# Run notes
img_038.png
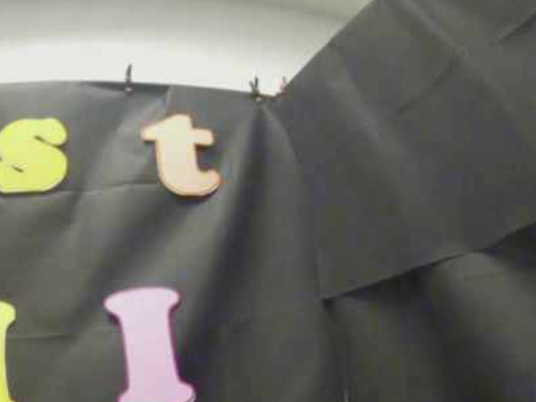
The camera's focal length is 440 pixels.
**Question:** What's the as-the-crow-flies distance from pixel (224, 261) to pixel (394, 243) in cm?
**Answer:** 39.8 cm.

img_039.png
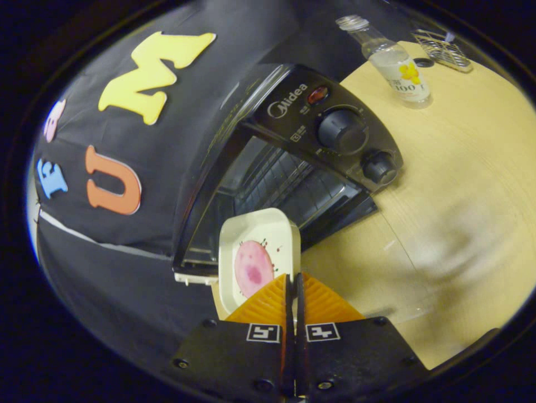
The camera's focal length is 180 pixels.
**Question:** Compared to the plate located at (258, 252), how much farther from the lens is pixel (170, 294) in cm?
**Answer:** 63.0 cm.

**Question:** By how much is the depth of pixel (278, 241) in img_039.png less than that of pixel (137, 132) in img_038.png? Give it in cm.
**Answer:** 96.3 cm.

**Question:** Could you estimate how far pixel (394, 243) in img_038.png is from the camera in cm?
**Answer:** 87.2 cm.

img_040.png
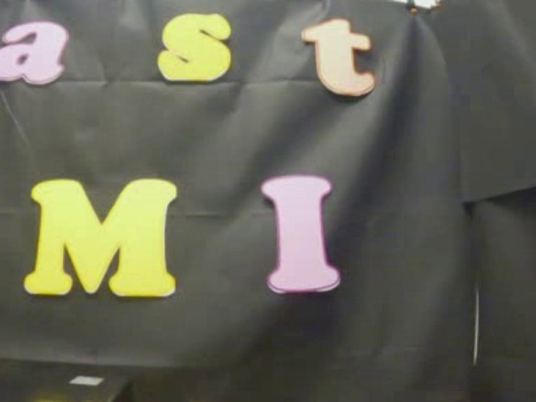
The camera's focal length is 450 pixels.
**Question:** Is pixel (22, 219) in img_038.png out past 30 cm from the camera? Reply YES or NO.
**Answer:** YES.

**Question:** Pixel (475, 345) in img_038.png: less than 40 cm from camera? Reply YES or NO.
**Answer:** NO.

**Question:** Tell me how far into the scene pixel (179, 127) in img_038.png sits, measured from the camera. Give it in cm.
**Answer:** 118.9 cm.

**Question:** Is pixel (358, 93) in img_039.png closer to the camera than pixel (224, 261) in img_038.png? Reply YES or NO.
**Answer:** YES.

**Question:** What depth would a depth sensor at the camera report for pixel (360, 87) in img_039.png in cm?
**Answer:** 27.6 cm.

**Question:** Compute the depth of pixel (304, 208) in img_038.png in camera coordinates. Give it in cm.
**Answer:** 114.9 cm.

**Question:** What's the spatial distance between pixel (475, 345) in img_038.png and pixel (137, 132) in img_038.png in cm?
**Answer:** 99.8 cm.

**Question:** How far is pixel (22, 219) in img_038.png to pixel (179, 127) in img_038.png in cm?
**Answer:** 52.7 cm.

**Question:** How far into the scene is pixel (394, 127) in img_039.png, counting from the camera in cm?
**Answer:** 20.1 cm.

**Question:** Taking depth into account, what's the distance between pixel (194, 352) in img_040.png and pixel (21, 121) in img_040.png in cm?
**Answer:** 77.4 cm.

